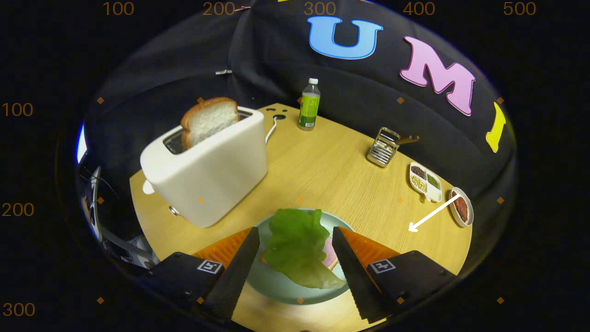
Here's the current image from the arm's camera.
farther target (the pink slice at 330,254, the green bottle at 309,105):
the green bottle
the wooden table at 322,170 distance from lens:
388 mm
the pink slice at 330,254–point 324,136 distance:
433 mm
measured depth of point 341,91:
539 mm
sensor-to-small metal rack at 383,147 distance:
401 mm
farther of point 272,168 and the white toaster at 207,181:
point 272,168
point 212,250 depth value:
86 mm
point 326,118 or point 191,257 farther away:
point 326,118
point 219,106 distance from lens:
175 mm
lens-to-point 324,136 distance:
517 mm
